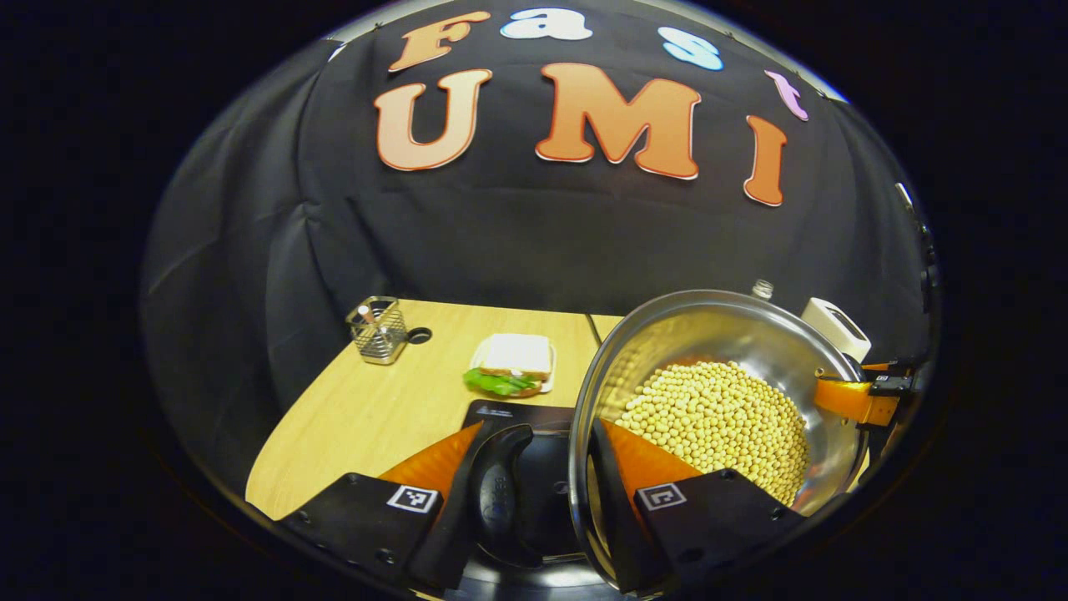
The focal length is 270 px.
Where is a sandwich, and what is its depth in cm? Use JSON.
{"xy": [513, 370], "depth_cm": 38.4}
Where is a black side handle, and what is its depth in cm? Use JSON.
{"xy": [491, 485], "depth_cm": 8.1}
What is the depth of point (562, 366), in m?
0.455
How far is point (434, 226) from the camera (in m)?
0.560
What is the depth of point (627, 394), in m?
0.186
